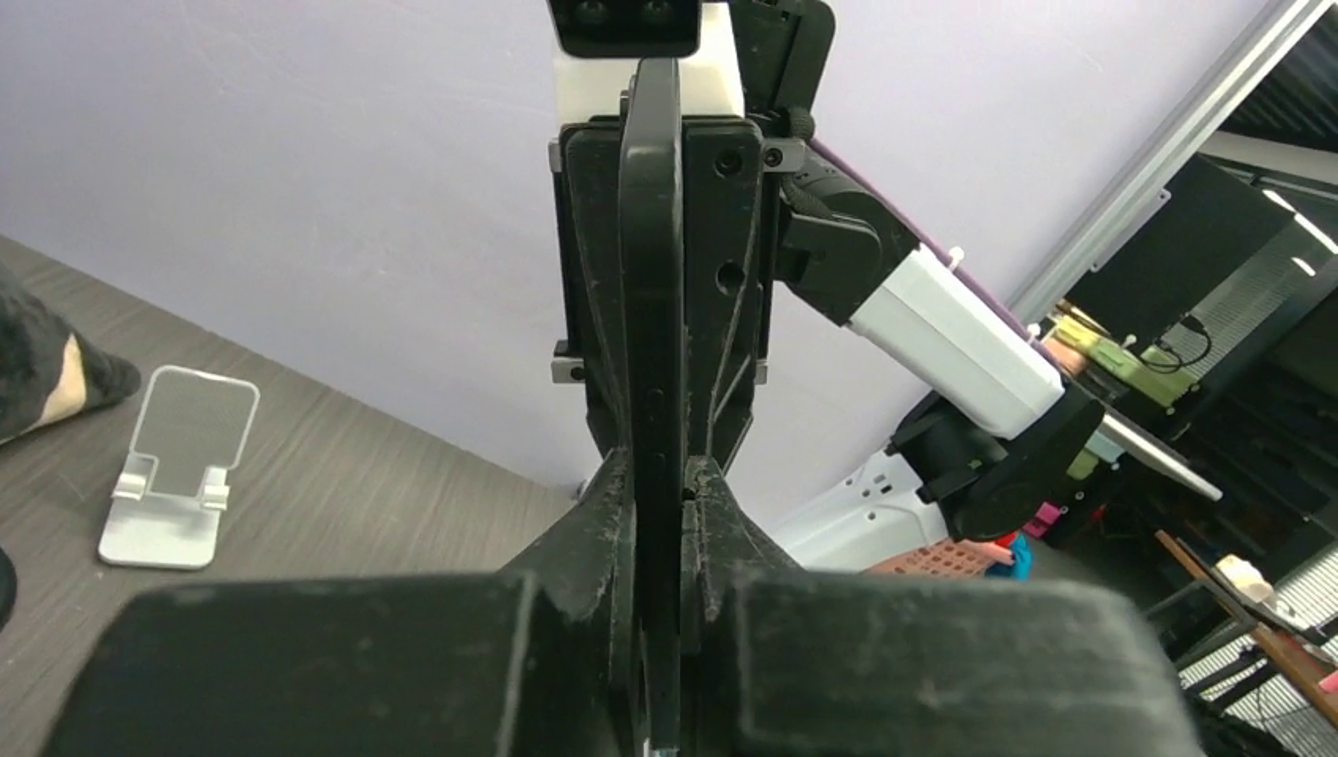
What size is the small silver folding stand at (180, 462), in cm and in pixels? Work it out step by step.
Physical span ≈ 13.8 cm
Opposite edges: (151, 567), (206, 374)
Span in pixels = √((206 - 151)² + (567 - 374)²) = 201 px
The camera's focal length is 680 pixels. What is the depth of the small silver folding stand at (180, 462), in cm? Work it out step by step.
Depth = focal length × physical span / span in pixels = 680 × 13.8 / 201 = 46.7 cm
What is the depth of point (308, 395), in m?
0.689
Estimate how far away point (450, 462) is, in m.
0.725
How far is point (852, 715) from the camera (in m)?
0.031
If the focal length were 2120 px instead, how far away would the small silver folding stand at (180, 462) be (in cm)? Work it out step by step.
Depth = focal length × physical span / span in pixels = 2120 × 13.8 / 201 = 145.6 cm
